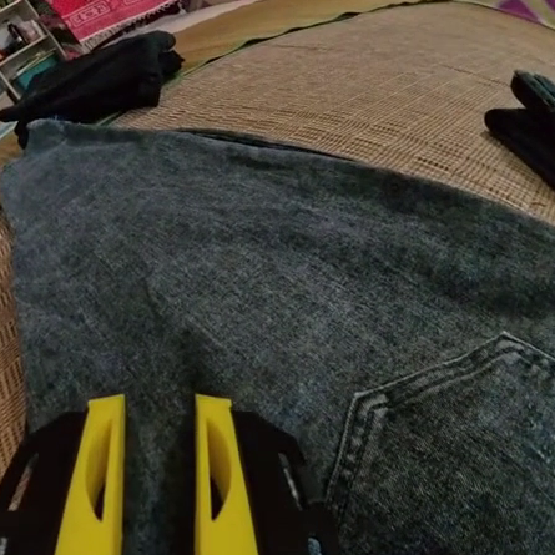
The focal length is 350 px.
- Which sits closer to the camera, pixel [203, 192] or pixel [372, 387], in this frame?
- pixel [372, 387]
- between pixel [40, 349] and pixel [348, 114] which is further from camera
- pixel [348, 114]
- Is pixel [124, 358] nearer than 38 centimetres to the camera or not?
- yep
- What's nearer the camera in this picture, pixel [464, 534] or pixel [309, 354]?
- pixel [464, 534]
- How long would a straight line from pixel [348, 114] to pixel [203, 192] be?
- around 18.3 centimetres
